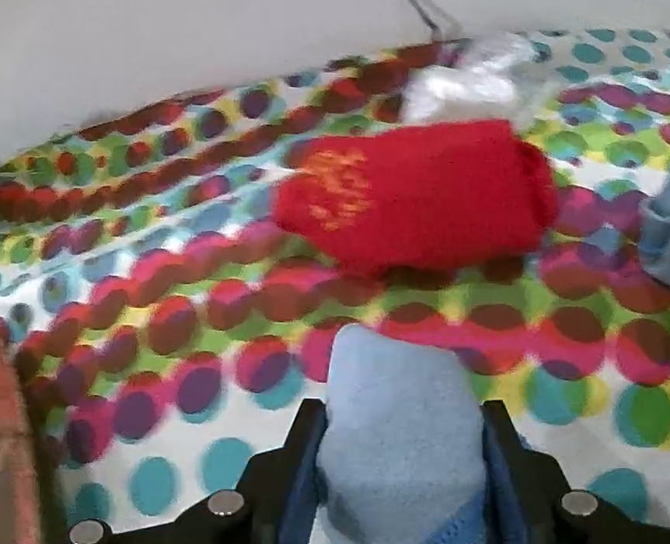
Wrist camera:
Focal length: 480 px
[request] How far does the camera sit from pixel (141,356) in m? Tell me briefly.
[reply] Somewhere near 0.205 m.
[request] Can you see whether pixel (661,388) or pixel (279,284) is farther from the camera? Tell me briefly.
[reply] Pixel (279,284), by depth.
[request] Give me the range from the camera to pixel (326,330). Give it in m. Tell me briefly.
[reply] I'd estimate 0.189 m.
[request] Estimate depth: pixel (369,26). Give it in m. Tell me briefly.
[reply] Its depth is about 0.287 m.
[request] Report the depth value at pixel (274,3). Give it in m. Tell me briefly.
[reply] Around 0.269 m.
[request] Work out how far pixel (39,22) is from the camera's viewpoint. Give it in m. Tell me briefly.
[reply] Approximately 0.247 m.
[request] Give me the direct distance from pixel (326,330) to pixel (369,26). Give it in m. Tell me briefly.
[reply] Straight line: 0.211 m.
